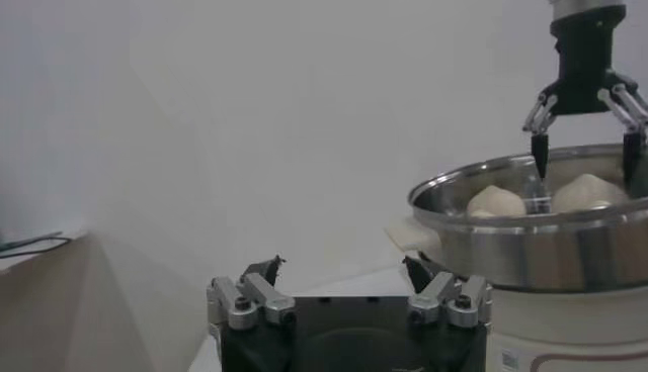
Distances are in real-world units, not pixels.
Between the spot at (424, 84) and the spot at (522, 314), the distance is 50.4 cm.
The distance from the camera to the spot at (460, 106) minus the distance to the spot at (522, 314) comes out to 39.8 cm.
Relative to the camera, the spot at (143, 57) is deeper than the spot at (429, 183) by 16.9 cm.
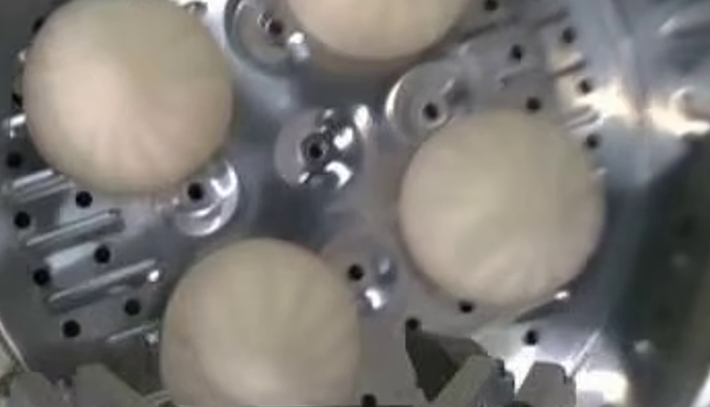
Between the spot at (346, 3) and the spot at (673, 307), the distance is 15.9 cm.
